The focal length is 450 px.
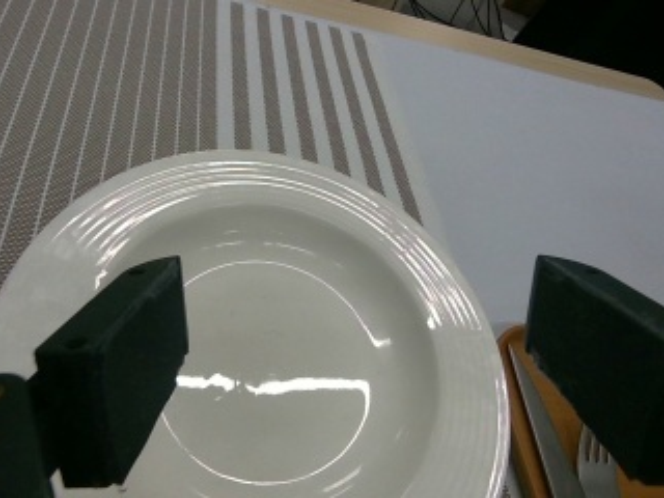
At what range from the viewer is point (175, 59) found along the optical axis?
323 mm

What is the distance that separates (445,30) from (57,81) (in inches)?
16.85

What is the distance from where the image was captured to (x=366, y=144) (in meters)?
0.337

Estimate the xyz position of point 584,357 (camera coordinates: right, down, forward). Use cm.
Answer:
(4.3, 1.9, 7.8)

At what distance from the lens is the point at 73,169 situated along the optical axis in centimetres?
24.2

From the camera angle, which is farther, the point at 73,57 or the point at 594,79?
the point at 594,79

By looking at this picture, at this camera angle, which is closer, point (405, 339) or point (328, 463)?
point (328, 463)

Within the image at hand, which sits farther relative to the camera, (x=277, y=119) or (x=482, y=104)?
(x=482, y=104)

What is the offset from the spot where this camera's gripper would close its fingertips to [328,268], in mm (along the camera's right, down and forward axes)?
(-9, 3, 129)

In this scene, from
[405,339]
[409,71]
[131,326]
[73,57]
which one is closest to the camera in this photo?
[131,326]

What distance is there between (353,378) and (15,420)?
0.179 meters

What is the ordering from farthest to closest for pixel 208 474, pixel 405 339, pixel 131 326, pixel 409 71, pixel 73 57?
pixel 409 71
pixel 73 57
pixel 405 339
pixel 208 474
pixel 131 326

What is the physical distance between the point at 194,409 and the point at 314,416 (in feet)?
0.174

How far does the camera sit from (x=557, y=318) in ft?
0.270

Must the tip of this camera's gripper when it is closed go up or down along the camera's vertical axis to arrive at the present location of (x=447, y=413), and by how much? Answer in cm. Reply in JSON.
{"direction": "down", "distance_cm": 6.5}

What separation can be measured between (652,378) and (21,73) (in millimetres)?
336

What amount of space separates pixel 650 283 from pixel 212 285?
0.333 m

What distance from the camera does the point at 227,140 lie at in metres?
0.293

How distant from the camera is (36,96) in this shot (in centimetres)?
26.2

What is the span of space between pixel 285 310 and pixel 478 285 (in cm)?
13.4

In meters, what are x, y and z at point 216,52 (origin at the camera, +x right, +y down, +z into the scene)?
(-0.089, -0.151, 0.343)

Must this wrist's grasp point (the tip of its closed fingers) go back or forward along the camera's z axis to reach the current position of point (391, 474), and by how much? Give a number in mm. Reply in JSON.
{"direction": "forward", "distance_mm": 72}

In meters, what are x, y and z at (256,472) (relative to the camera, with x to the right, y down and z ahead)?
(-0.031, 0.090, 0.181)

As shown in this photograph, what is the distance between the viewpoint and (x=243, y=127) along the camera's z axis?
0.999 feet

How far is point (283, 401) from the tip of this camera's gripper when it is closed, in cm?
11.1

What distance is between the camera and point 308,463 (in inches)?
7.40

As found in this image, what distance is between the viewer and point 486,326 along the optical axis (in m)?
0.226
